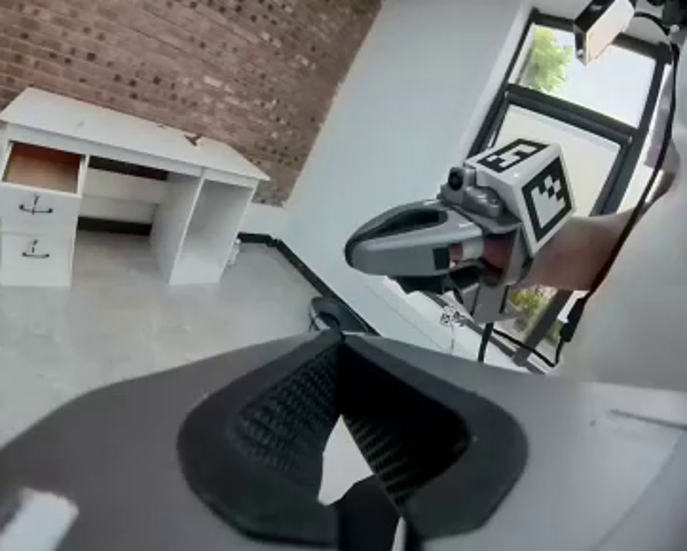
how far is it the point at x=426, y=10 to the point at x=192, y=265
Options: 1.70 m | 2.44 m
2.44 m
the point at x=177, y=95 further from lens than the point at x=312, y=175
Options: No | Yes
No
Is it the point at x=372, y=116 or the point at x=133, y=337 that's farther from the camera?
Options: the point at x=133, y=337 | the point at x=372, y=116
the point at x=372, y=116
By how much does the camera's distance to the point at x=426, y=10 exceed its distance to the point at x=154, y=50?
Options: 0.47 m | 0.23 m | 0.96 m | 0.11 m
0.47 m
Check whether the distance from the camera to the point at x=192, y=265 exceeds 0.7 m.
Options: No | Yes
Yes
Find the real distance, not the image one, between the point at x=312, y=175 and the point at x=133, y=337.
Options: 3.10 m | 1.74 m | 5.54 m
1.74 m
